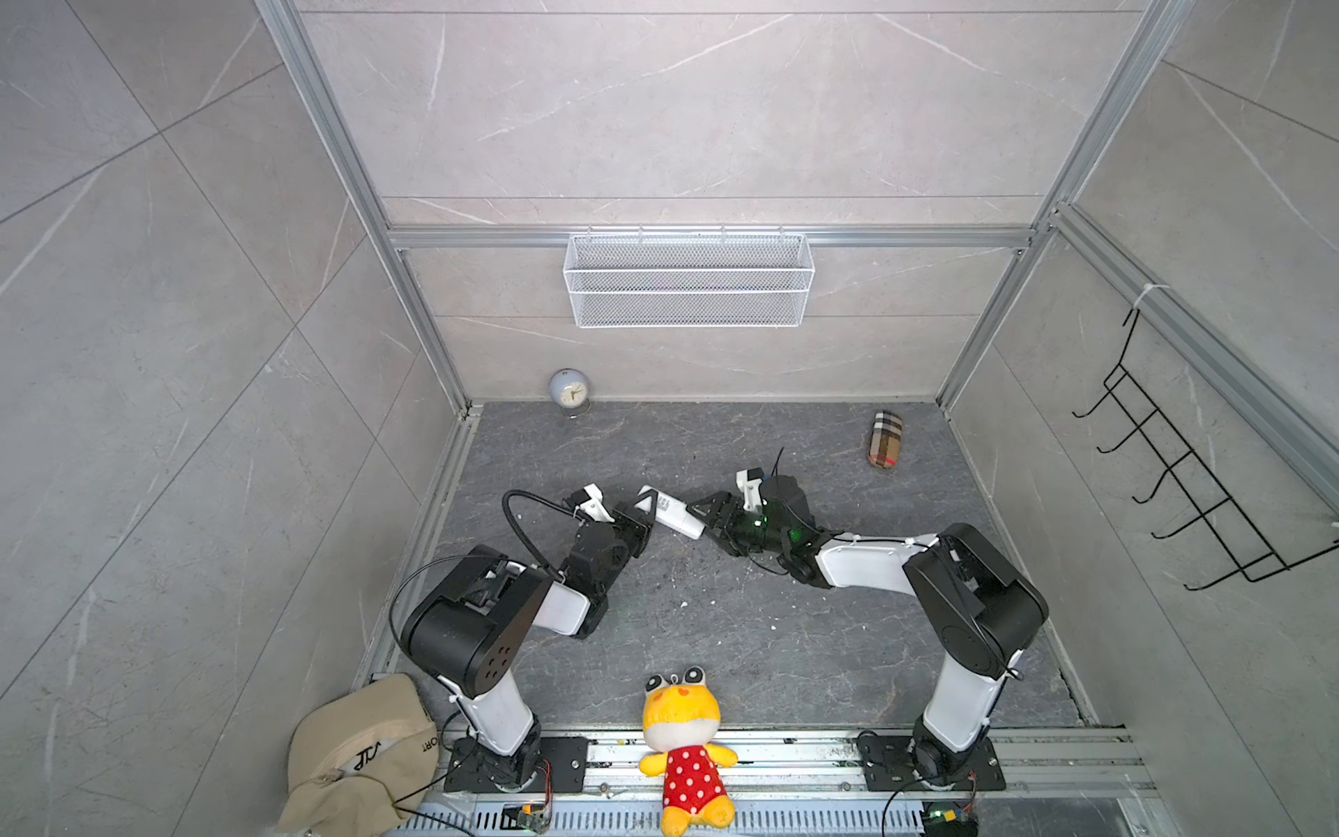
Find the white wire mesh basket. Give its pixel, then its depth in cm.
(761, 284), 90.3 cm
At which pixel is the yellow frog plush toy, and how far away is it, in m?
(681, 713), 0.726 m
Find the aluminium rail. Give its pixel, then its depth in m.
(1041, 765), 0.765 m
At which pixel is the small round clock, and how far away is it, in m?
(568, 386), 1.157 m
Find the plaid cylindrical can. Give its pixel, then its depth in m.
(886, 430), 1.132 m
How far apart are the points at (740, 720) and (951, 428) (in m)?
0.870
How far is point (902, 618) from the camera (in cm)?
89.8
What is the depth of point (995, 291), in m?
1.037
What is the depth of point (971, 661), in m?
0.504
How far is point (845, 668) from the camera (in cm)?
84.1
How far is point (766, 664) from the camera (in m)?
0.849
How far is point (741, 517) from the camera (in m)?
0.830
